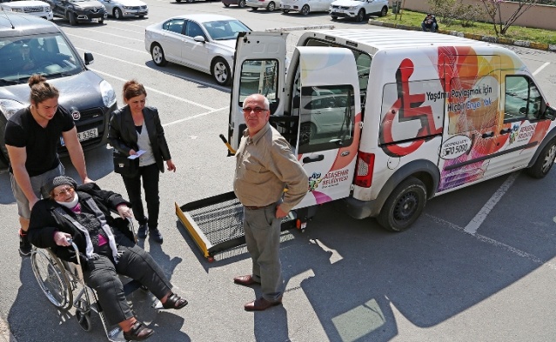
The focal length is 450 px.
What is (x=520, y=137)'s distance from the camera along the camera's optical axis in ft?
19.3

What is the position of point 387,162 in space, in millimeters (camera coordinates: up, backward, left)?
(91, -4660, -1146)

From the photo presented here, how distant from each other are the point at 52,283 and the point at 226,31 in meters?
8.70

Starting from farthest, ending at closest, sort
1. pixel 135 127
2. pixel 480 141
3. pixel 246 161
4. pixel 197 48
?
pixel 197 48
pixel 480 141
pixel 135 127
pixel 246 161

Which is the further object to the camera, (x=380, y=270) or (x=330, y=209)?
(x=330, y=209)

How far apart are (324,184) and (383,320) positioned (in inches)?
56.3

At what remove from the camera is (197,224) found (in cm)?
501

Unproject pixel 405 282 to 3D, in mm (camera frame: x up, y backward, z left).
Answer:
(-1105, -4426, -1261)

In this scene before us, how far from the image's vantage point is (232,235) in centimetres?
489

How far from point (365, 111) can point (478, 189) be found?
2.90 m

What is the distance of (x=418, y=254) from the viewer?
4863mm

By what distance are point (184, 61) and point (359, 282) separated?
8.81m

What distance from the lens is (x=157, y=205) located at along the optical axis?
15.8ft

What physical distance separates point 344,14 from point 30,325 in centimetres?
2128

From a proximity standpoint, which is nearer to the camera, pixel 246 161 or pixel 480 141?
pixel 246 161

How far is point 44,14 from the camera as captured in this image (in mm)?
17766

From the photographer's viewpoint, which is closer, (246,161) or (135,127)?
(246,161)

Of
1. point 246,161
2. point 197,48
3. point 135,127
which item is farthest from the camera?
point 197,48

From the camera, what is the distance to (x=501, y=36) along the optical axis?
1880cm

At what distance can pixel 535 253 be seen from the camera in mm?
4961

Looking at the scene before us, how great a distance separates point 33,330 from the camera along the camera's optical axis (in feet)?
12.0

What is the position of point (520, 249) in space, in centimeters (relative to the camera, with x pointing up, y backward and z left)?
(-88, -504, -274)

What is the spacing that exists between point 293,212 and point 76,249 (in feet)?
7.92
